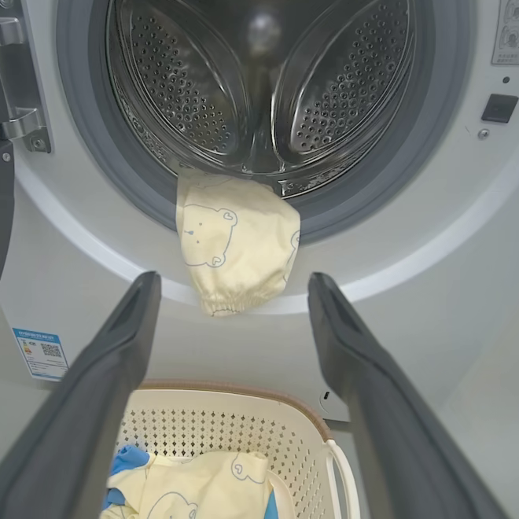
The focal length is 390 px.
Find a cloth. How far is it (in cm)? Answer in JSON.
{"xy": [238, 222], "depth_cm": 38.2}
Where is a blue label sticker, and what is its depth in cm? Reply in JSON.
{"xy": [39, 344], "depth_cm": 51.1}
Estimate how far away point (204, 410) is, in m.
0.46
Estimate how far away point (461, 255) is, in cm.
35.9
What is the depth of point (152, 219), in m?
0.40
